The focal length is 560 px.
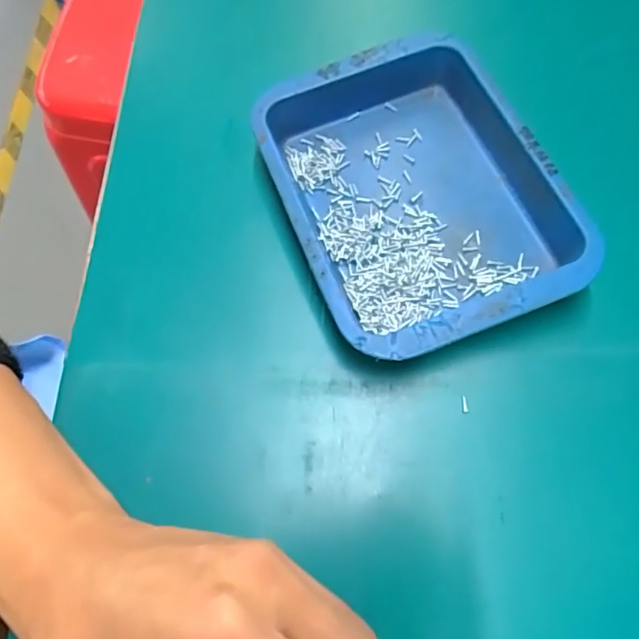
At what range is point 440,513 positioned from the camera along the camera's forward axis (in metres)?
0.231

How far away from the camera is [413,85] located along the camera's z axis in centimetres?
29.9

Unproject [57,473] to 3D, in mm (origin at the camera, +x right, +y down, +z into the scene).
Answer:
(-97, 57, 208)

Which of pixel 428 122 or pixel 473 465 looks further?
pixel 428 122

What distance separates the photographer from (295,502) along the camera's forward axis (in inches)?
9.22

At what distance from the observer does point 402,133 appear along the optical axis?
0.293 metres

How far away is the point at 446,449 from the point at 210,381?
4.23 inches

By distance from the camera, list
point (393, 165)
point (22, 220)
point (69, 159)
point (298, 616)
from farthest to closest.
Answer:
point (22, 220) → point (69, 159) → point (393, 165) → point (298, 616)

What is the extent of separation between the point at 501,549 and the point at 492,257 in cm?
12.7

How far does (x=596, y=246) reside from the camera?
0.775ft

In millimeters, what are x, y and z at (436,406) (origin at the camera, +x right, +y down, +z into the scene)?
(50, 38, 243)

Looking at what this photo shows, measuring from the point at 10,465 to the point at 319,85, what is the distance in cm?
21.6

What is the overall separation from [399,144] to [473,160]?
3.8 cm

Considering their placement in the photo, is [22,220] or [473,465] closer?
[473,465]

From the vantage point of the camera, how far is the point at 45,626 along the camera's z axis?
0.173m

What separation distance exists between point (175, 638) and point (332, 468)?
0.098 metres

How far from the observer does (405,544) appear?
0.230 metres

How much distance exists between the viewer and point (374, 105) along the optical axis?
0.301 metres

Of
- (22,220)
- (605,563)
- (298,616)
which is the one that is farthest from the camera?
(22,220)

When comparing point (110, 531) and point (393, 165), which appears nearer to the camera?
point (110, 531)

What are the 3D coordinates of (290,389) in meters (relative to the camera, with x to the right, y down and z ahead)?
(-0.013, 0.031, 0.252)

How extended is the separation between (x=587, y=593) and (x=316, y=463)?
0.119 meters

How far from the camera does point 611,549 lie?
0.225m
